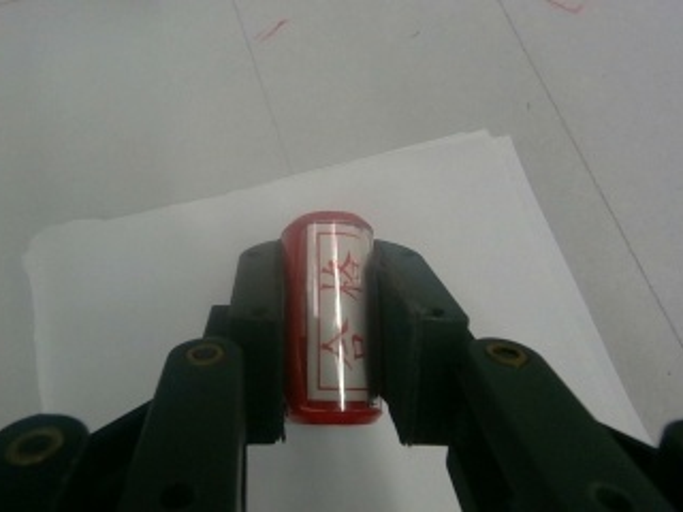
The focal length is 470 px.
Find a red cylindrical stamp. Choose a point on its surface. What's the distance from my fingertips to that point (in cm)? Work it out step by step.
Where the fingertips would meet: at (321, 282), depth ≈ 11.2 cm
Red cylindrical stamp: at (327, 237), depth ≈ 9.4 cm
Forward = object depth − fingertip depth = 9.4 − 11.2 = -1.8 cm
Right of the fingertips ≈ 0.0 cm
Down from the fingertips ≈ -1.0 cm
Distance = √(forward² + right² + down²) = √((-1.8)² + 0.0² + (-1.0)²) = 2.1 cm
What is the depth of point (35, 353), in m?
0.132
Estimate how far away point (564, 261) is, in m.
0.138
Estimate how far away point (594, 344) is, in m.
0.131
